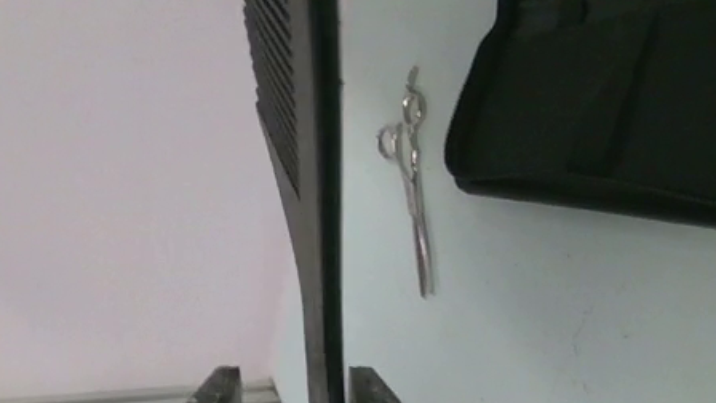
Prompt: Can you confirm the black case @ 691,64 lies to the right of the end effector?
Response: Yes.

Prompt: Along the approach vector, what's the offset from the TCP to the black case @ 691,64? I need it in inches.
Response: ~6.2 in.

